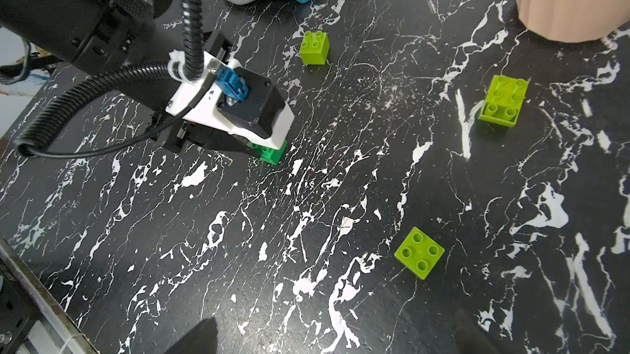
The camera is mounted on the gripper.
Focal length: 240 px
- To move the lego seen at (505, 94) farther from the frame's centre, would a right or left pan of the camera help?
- Left.
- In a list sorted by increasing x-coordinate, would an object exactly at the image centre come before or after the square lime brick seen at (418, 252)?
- Before.
